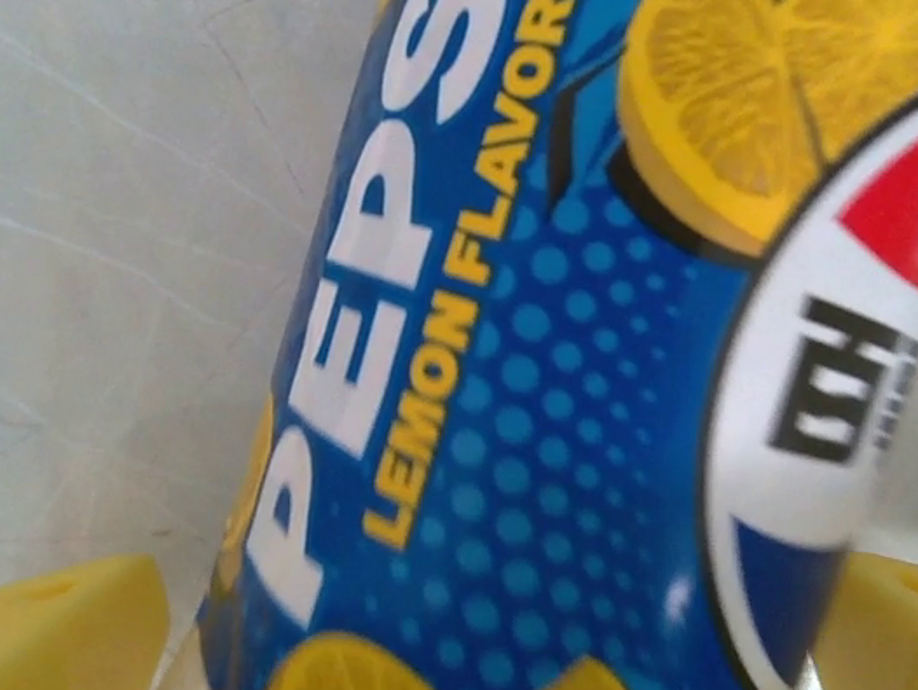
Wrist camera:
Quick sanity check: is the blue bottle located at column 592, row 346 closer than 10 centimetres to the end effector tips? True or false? true
